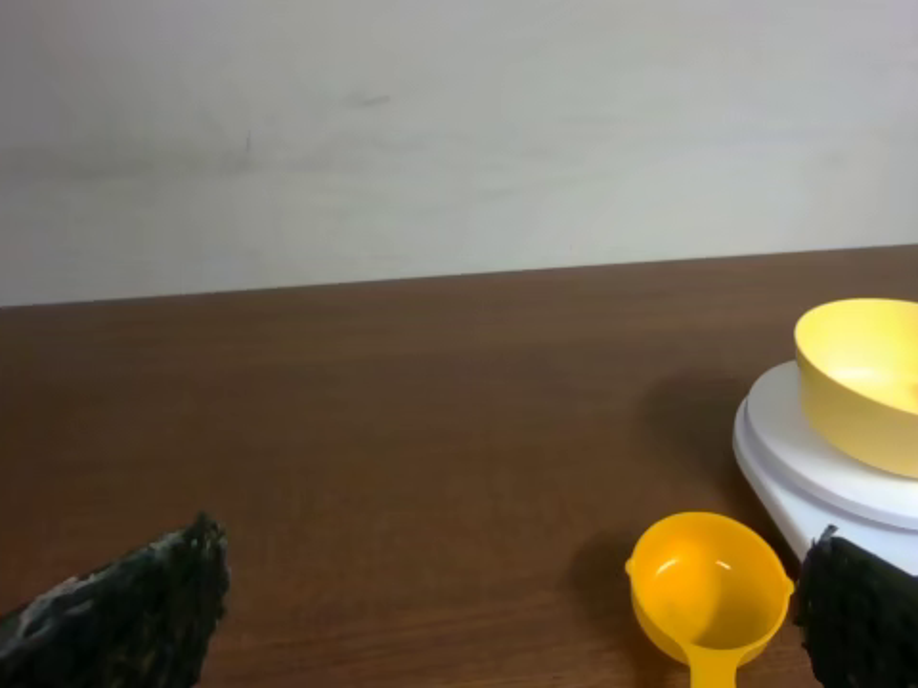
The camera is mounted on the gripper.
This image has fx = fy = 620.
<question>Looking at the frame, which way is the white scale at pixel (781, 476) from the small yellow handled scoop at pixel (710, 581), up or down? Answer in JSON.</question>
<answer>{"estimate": "up"}</answer>
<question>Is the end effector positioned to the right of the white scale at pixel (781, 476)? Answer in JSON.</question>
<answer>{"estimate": false}</answer>
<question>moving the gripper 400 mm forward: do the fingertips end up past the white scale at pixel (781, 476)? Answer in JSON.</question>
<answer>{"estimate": true}</answer>
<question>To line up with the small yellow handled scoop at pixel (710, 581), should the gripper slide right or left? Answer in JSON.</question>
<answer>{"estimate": "right"}</answer>
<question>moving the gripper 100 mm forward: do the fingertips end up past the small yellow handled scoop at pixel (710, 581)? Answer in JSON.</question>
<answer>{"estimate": false}</answer>
